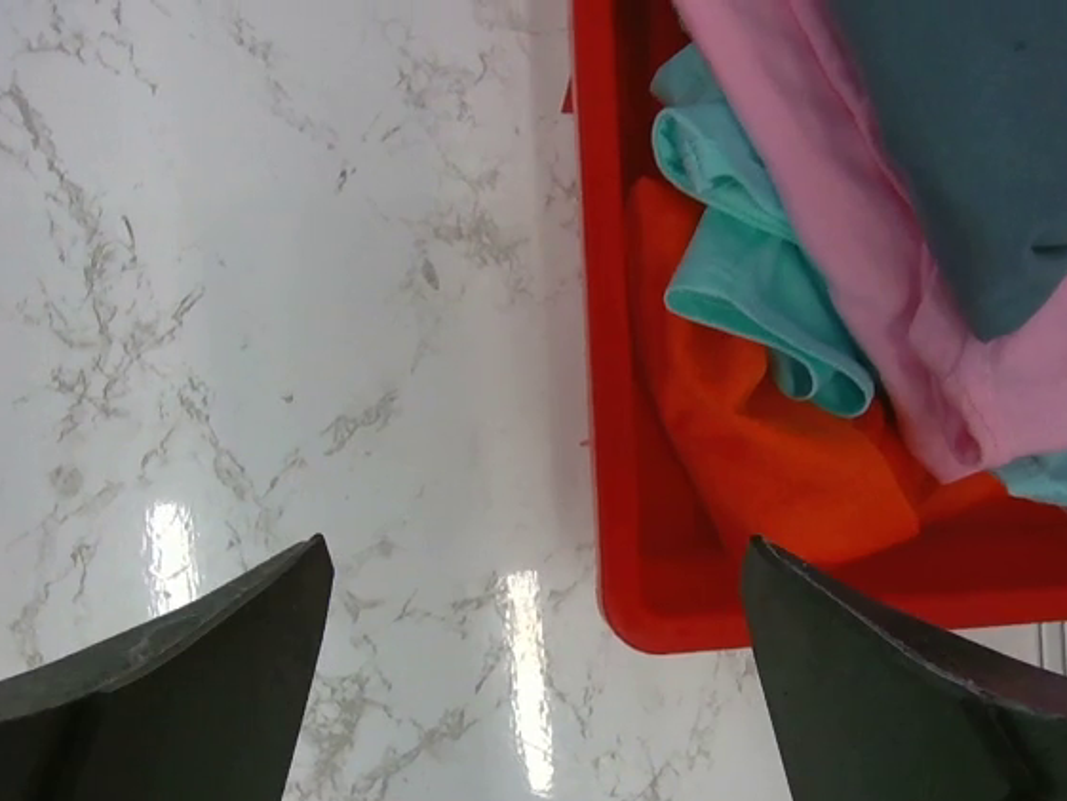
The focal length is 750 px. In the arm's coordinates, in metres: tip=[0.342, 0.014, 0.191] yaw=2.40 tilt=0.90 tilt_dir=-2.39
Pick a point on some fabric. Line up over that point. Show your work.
Fabric: pixel (1014, 103)
Where the gripper would land: (491, 519)
Offset right in the image ≈ 0.154 m
Offset up in the image ≈ 0.130 m
Image right, in the arm's axes = (cos(yaw), sin(yaw)) = (cos(2.40), sin(2.40)) = (-0.737, 0.675)
Image up, in the arm's axes = (-sin(yaw), cos(yaw)) = (-0.675, -0.737)
Move = offset right * image right + offset up * image up = 0.154 * (-0.737, 0.675) + 0.130 * (-0.675, -0.737) = (-0.201, 0.008) m
Goal = tip + move = (0.342, 0.014) + (-0.201, 0.008) = (0.141, 0.022) m
Length of the move = sqrt((-0.201)^2 + 0.008^2) = 0.201 m
Already lined up (within 0.02 m)? 0.201 >= 0.02, so no
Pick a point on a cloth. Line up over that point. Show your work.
Cloth: pixel (782, 470)
Where the gripper would land: (491, 519)
Offset right in the image ≈ 0.101 m
Offset up in the image ≈ 0.020 m
Image right, in the arm's axes = (cos(yaw), sin(yaw)) = (cos(2.40), sin(2.40)) = (-0.737, 0.675)
Image up, in the arm's axes = (-sin(yaw), cos(yaw)) = (-0.675, -0.737)
Move = offset right * image right + offset up * image up = 0.101 * (-0.737, 0.675) + 0.020 * (-0.675, -0.737) = (-0.088, 0.053) m
Goal = tip + move = (0.342, 0.014) + (-0.088, 0.053) = (0.254, 0.067) m
Length of the move = sqrt((-0.088)^2 + 0.053^2) = 0.103 m
Already lined up (within 0.02 m)? 0.103 >= 0.02, so no
